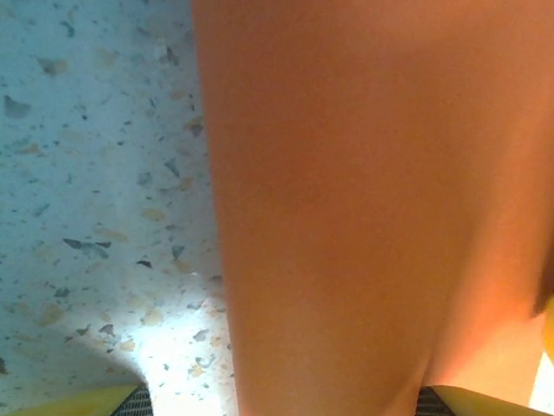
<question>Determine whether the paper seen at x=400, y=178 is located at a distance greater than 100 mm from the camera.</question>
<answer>no</answer>
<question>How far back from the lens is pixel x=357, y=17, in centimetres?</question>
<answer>6.9</answer>
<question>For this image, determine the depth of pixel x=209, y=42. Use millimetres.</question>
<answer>66</answer>
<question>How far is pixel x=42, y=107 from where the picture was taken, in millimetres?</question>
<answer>64</answer>
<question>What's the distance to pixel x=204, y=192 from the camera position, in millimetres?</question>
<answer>77</answer>
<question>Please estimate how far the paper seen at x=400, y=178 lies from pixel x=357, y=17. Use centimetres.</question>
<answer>2.7</answer>
